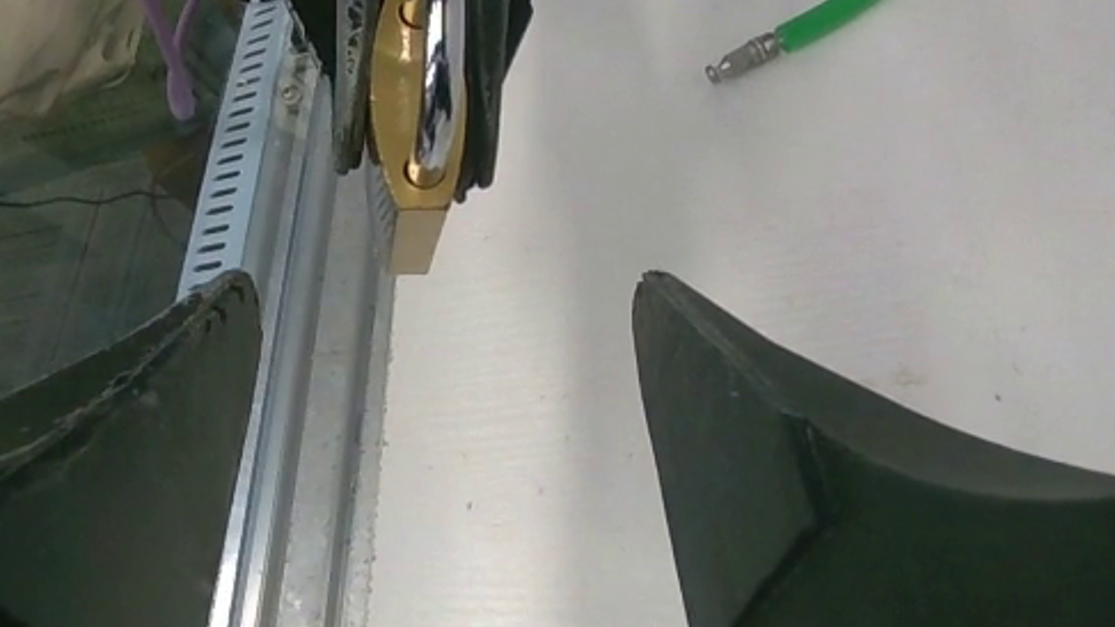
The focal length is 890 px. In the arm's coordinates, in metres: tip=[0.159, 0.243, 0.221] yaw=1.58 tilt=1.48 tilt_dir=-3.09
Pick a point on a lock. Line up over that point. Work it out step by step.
Lock: at (420, 97)
Where the gripper would land: (675, 541)
Gap right in the picture: about 0.003 m
Gap up in the picture: about 0.025 m
Picture right, in the arm's axes = (cos(yaw), sin(yaw)) = (cos(1.58), sin(1.58)) = (-0.009, 1.000)
Picture up, in the arm's axes = (-sin(yaw), cos(yaw)) = (-1.000, -0.009)
Move = gap right * picture right + gap up * picture up = 0.003 * (-0.009, 1.000) + 0.025 * (-1.000, -0.009) = (-0.025, 0.003) m
Target = tip + move = (0.159, 0.243) + (-0.025, 0.003) = (0.134, 0.246) m
Distance to move = sqrt((-0.025)^2 + 0.003^2) = 0.025 m
Lined up before the move (within 0.02 m)? 0.025 >= 0.02, so no
